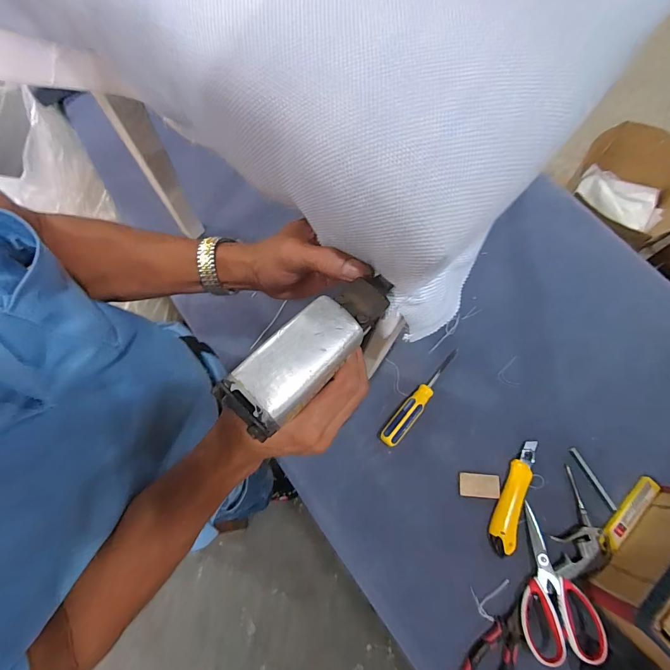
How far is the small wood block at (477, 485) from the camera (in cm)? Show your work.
Edges: (458, 484), (500, 488)
Real size parallel to the image plane ~ 6.6 cm
Apparent size = sqrt((500 - 458)**2 + (488 - 484)**2) = 42 px
Focal length ~ 360 px
Distance from the camera = focal length * real size / apparent size = 360 * 6.6 / 42 = 56.6 cm
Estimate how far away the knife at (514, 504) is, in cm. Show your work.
Edges: (527, 440), (500, 556)
Real size parallel to the image plane ~ 18.4 cm
Apparent size = sqrt((527 - 500)**2 + (556 - 440)**2) = 119 px
Distance from the camera = focal length * real size / apparent size = 360 * 18.4 / 119 = 55.7 cm
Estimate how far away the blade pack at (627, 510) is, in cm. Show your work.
Edges: (654, 480), (604, 546)
Real size parallel to the image plane ~ 12.6 cm
Apparent size = sqrt((654 - 604)**2 + (546 - 480)**2) = 83 px
Distance from the camera = focal length * real size / apparent size = 360 * 12.6 / 83 = 54.7 cm
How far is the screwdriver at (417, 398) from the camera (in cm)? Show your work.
Edges: (456, 351), (384, 444)
Real size parallel to the image plane ~ 19.6 cm
Apparent size = sqrt((456 - 384)**2 + (444 - 351)**2) = 118 px
Distance from the camera = focal length * real size / apparent size = 360 * 19.6 / 118 = 59.8 cm
